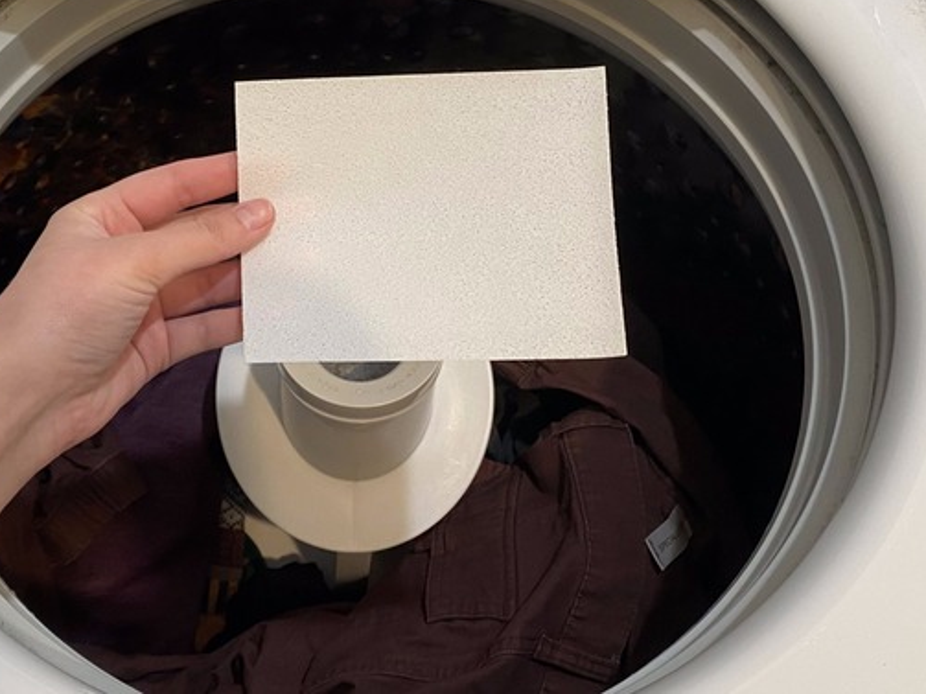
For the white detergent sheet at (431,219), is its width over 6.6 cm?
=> yes
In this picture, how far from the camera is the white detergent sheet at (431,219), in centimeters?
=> 57.9 cm
